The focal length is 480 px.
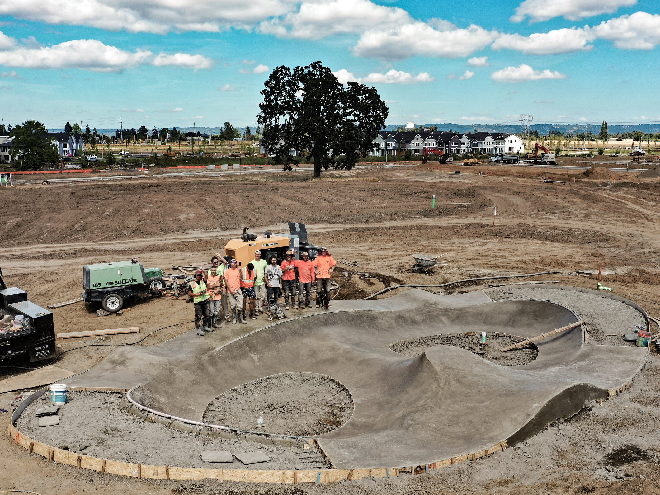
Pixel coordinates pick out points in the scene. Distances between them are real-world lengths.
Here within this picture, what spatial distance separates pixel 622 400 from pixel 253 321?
10.1 m

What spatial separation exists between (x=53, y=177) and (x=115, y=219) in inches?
1352

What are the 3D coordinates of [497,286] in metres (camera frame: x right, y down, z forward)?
(6.95, 1.62, 20.02)

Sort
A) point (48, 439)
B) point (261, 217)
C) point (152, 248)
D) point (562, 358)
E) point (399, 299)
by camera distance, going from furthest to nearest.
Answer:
point (261, 217) > point (152, 248) > point (399, 299) > point (562, 358) > point (48, 439)

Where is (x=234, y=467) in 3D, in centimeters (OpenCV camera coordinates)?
(-158, 362, 794)

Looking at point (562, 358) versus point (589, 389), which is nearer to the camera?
point (589, 389)

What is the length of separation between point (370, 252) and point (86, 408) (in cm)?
1866

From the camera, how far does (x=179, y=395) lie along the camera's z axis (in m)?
11.6

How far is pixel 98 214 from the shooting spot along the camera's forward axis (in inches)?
1384

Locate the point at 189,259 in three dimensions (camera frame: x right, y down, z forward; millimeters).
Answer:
(-7270, 600, 24875)

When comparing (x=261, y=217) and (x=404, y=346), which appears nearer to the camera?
(x=404, y=346)

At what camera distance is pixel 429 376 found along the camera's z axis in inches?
439

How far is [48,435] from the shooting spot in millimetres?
8969

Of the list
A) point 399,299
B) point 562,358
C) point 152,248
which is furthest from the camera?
point 152,248

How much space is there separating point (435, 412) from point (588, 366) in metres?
4.83

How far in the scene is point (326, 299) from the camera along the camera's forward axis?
16172mm

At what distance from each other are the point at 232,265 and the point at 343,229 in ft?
61.5

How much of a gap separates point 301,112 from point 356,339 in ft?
147

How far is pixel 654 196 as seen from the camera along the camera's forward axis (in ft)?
142

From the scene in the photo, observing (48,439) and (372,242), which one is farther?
(372,242)

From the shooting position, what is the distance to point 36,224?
32.3 m

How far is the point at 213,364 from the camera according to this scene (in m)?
13.0

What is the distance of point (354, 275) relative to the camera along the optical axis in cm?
2242
